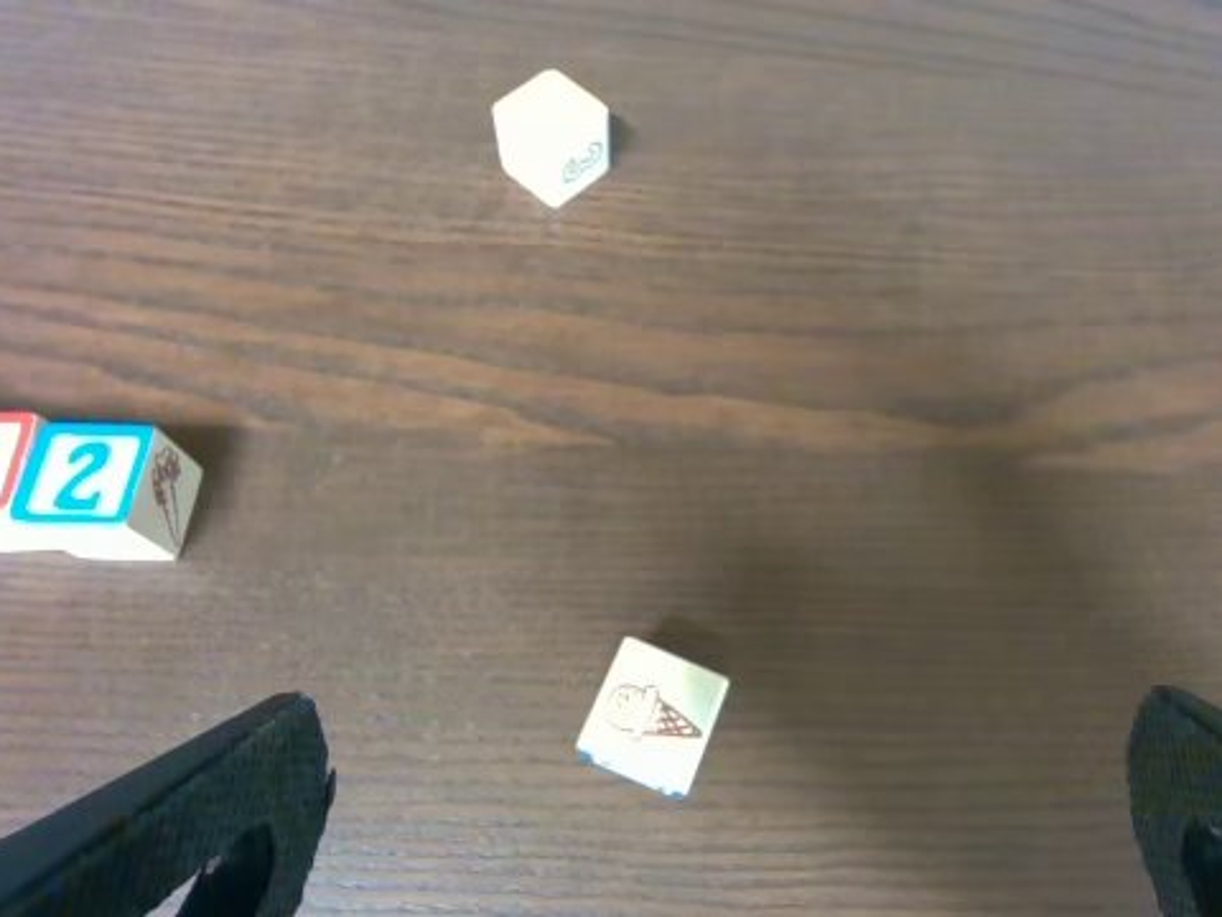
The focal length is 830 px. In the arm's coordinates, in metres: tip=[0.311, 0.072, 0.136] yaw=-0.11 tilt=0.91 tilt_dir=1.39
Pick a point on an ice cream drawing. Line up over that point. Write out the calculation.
Ice cream drawing: at (640, 714)
Spot straight below the gripper: (672, 831)
Error right in the image ≈ -0.010 m
Error up in the image ≈ 0.025 m
Image right, in the arm's axes = (cos(yaw), sin(yaw)) = (cos(-0.11), sin(-0.11)) = (0.994, -0.110)
Image up, in the arm's axes = (-sin(yaw), cos(yaw)) = (0.110, 0.994)
Move = error right × image right + error up × image up = -0.010 × (0.994, -0.110) + 0.025 × (0.110, 0.994) = (-0.007, 0.026) m
Goal = tip + move = (0.311, 0.072) + (-0.007, 0.026) = (0.304, 0.098) m
Length of the move = √((-0.007)² + 0.026²) = 0.027 m
Lined up before moving (within 0.02 m)? 0.027 ≥ 0.02, so no
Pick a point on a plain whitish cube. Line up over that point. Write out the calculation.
Plain whitish cube: at (551, 118)
Spot straight below the gripper: (672, 831)
Error right in the image ≈ -0.050 m
Error up in the image ≈ 0.225 m
Image right, in the arm's axes = (cos(yaw), sin(yaw)) = (cos(-0.11), sin(-0.11)) = (0.994, -0.110)
Image up, in the arm's axes = (-sin(yaw), cos(yaw)) = (0.110, 0.994)
Move = error right × image right + error up × image up = -0.050 × (0.994, -0.110) + 0.225 × (0.110, 0.994) = (-0.025, 0.229) m
Goal = tip + move = (0.311, 0.072) + (-0.025, 0.229) = (0.286, 0.301) m
Length of the move = √((-0.025)² + 0.229²) = 0.230 m
Lined up before moving (within 0.02 m)? 0.230 ≥ 0.02, so no
